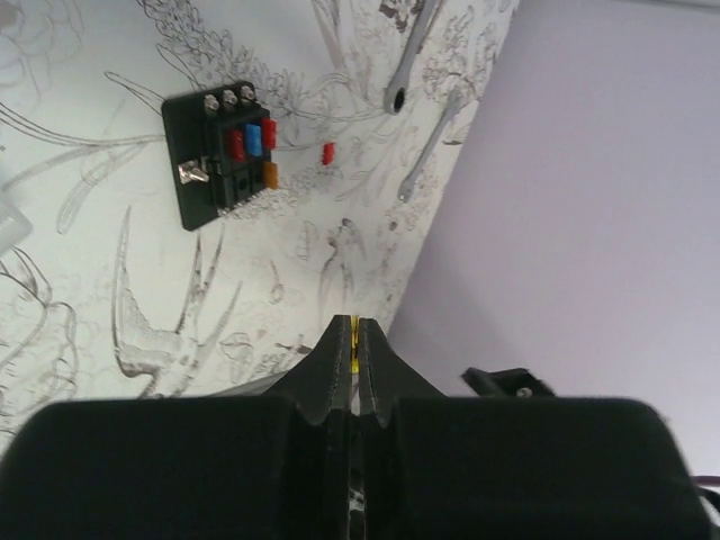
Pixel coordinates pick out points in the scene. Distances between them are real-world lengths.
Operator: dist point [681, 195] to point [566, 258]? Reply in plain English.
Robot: Roughly 18.7 cm in a straight line.
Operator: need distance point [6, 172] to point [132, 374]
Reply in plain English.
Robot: approx 16.0 cm
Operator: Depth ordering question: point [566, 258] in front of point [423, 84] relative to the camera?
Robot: nope
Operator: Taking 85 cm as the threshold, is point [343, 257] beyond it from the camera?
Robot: nope
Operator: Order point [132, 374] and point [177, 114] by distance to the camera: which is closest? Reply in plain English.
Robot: Point [177, 114], by the look of it.
